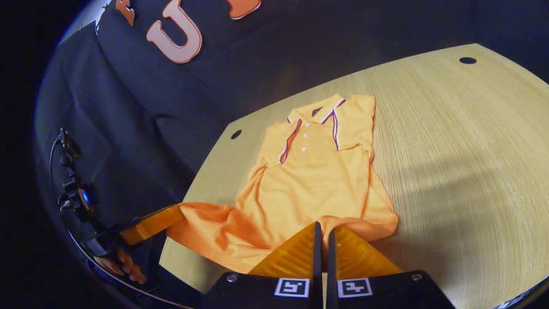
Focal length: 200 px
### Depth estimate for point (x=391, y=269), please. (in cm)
about 7.3 cm

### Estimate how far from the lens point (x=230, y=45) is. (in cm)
about 57.1 cm

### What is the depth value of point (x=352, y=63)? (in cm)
about 54.1 cm

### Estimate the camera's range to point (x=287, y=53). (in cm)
about 56.8 cm

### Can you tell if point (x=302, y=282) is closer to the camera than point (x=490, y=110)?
yes

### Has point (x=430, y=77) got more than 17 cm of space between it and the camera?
yes

